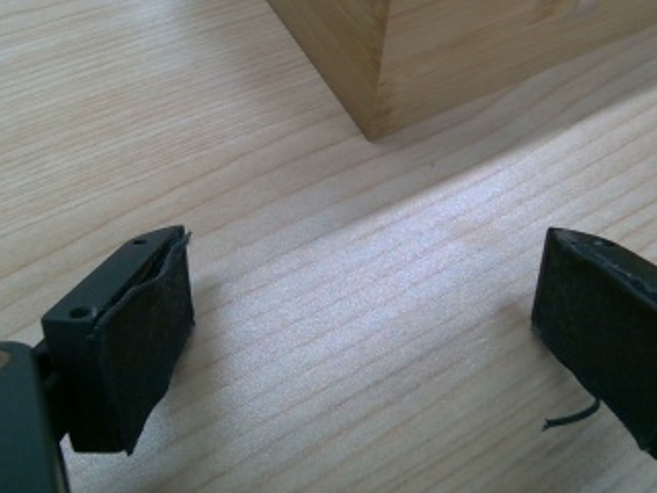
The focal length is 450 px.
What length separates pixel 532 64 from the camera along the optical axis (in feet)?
0.43

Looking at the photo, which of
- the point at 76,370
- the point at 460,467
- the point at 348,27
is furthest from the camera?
the point at 348,27

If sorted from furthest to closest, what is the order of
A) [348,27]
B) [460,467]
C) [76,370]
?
[348,27] > [460,467] > [76,370]

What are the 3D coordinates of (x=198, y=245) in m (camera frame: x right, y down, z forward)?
(-0.033, 0.000, 0.111)

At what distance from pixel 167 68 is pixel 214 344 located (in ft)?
0.29

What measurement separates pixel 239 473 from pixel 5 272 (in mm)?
75

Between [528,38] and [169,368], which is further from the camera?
[528,38]

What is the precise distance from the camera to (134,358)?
67 millimetres

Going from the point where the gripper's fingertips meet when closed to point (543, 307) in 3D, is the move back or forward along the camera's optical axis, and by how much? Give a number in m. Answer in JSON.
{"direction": "back", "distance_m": 0.024}

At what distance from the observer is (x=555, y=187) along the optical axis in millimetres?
120

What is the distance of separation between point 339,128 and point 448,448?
8.6 centimetres

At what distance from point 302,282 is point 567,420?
0.210ft

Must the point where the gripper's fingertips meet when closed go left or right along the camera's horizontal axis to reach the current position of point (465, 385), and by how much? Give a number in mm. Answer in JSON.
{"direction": "right", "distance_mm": 22}

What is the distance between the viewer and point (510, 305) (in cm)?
10.5

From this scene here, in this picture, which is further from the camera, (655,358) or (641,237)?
(641,237)

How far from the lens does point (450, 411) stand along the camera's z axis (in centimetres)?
9.4

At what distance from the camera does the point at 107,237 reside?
0.11 m

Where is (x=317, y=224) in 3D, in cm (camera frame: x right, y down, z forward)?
(-0.3, -0.5, 11.4)

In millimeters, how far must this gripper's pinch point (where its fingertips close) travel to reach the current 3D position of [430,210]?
26

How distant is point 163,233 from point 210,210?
1.22 inches

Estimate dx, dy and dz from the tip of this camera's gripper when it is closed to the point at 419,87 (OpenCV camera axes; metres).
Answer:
(0.016, -0.048, 0.001)

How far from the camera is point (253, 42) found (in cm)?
14.4

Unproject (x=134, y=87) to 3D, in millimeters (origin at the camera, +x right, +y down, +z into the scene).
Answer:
(-59, -49, 134)

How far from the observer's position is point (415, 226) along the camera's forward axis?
0.373 feet

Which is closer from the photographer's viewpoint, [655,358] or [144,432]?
[655,358]

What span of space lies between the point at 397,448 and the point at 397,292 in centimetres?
3.4

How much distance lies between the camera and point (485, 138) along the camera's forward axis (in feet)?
0.42
